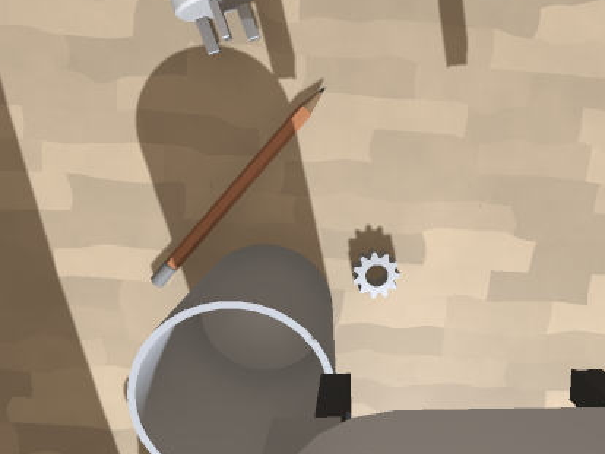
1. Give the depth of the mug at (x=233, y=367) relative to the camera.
276 millimetres
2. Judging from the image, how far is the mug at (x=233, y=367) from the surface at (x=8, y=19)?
222 millimetres
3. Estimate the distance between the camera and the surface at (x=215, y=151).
264 millimetres
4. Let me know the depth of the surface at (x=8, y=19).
258 millimetres
